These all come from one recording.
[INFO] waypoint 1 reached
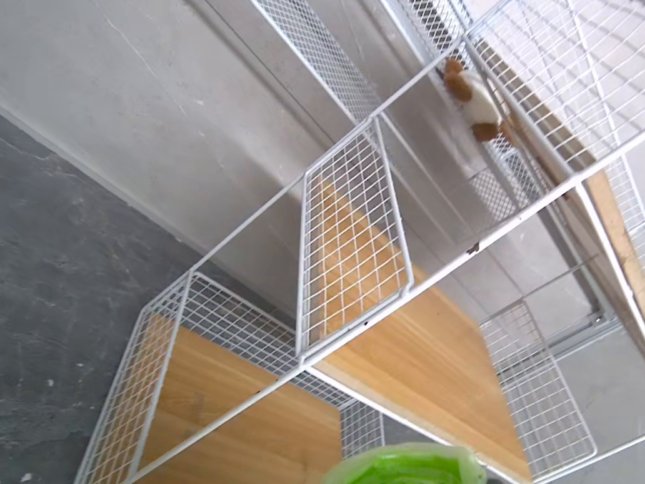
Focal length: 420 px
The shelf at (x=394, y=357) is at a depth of 299 mm.
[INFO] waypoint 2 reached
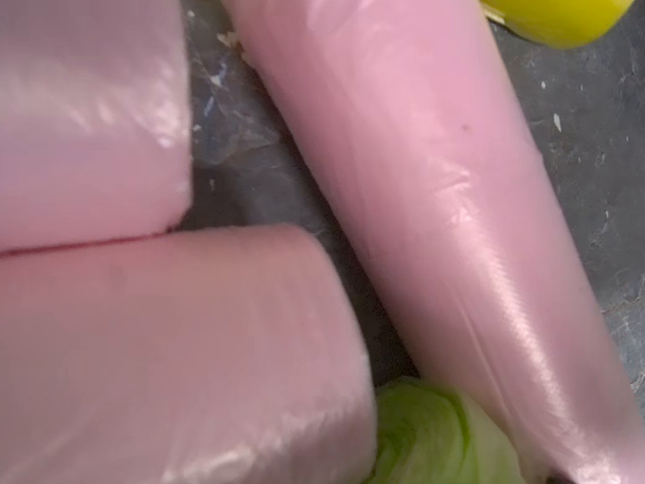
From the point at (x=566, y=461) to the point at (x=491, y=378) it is 24 mm.
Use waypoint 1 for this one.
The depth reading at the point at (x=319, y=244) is 314 mm.
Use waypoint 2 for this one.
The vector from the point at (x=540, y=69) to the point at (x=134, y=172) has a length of 153 mm.
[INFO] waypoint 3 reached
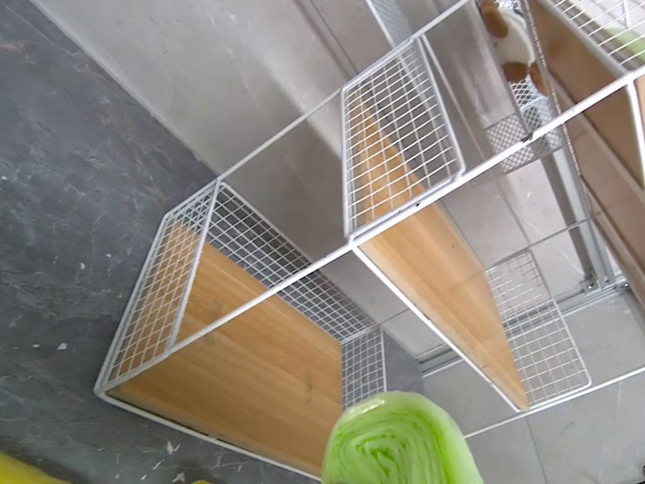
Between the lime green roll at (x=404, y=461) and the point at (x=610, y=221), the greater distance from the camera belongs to the point at (x=610, y=221).
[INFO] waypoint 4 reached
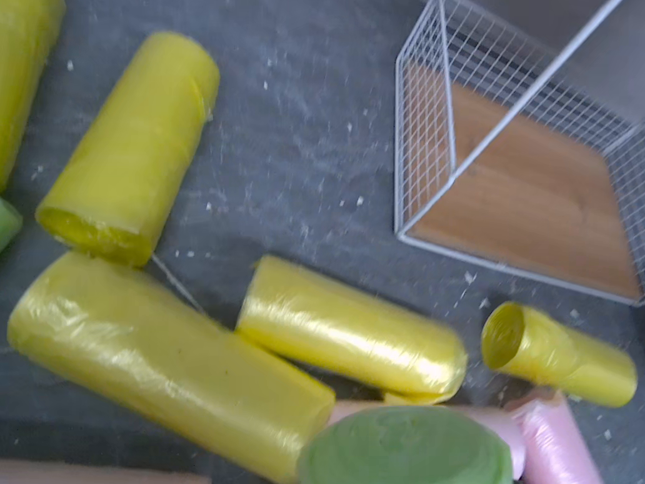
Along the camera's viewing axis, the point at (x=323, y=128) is 362 mm out.
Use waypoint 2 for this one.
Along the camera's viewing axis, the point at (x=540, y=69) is 154 mm out.
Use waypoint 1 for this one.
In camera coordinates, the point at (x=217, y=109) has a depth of 525 mm.
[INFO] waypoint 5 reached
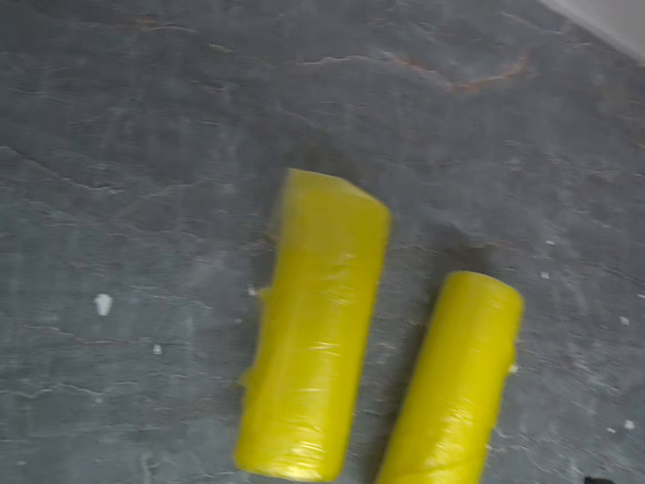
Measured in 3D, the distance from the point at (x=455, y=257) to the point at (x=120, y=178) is 198 mm.
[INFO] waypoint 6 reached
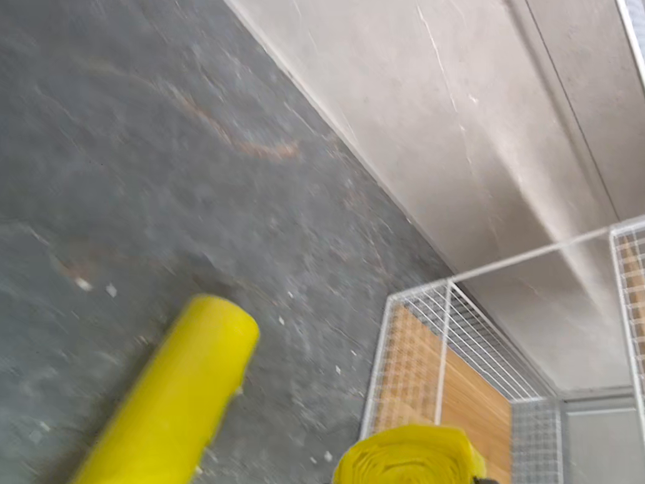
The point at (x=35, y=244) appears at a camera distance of 267 mm.
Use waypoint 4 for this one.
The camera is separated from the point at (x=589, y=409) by 323 mm.
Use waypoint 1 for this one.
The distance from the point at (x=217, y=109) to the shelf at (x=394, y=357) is 355 mm.
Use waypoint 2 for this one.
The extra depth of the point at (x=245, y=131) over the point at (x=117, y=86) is 48 mm.
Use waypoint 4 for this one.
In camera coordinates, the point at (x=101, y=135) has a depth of 251 mm.
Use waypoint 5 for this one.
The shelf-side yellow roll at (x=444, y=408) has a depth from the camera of 197 mm.
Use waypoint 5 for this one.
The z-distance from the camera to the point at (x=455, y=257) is 266 mm.
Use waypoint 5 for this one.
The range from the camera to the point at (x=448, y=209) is 274 mm.
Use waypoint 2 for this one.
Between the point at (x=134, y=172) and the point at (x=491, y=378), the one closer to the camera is the point at (x=134, y=172).
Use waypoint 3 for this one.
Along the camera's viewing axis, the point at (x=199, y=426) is 392 mm out.
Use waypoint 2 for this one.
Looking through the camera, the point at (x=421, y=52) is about 79 mm away.
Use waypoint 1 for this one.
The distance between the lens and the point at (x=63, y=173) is 518 mm.
